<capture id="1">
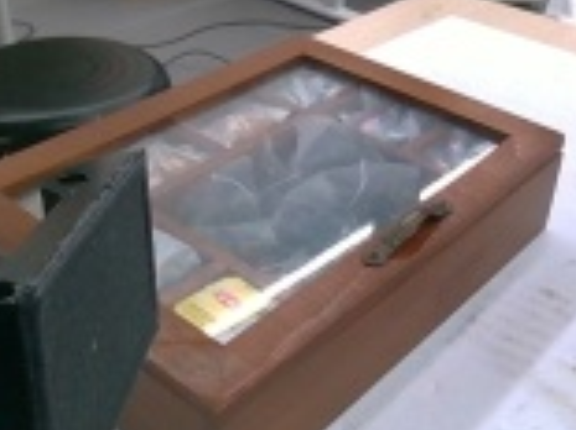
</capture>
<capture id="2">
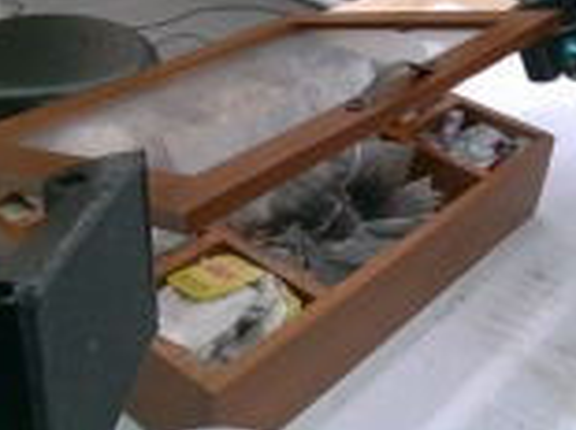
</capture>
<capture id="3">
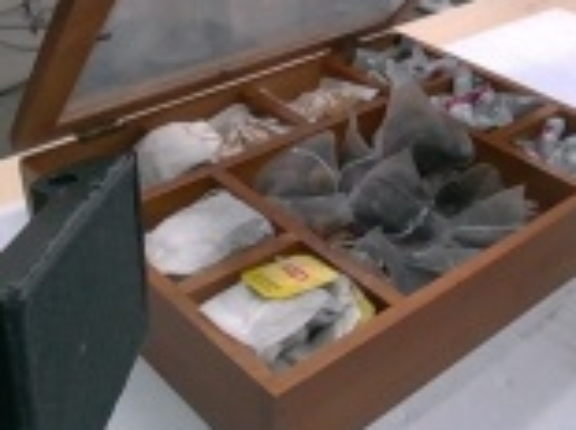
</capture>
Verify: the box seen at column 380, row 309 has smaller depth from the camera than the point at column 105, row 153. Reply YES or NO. YES.
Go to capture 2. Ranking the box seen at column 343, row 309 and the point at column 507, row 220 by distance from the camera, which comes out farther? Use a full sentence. In terms of distance to the camera, between the box seen at column 343, row 309 and the point at column 507, row 220 the larger belongs to the point at column 507, row 220.
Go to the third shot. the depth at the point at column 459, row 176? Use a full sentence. The distance between the lens and the point at column 459, row 176 is 40.7 cm.
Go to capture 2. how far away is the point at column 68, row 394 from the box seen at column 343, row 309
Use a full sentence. Taking depth into account, the box seen at column 343, row 309 and the point at column 68, row 394 are 24.8 cm apart.
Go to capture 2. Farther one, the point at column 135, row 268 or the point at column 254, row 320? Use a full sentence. From the camera's viewpoint, the farther of the point at column 135, row 268 and the point at column 254, row 320 is the point at column 254, row 320.
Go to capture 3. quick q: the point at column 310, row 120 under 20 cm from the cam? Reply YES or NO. NO.
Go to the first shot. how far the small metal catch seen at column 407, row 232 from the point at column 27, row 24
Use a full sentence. A string stretched from the small metal catch seen at column 407, row 232 to the point at column 27, row 24 would measure 241.0 cm.
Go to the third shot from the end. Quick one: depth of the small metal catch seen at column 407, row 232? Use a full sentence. The small metal catch seen at column 407, row 232 appears at a camera distance of 35.1 cm.
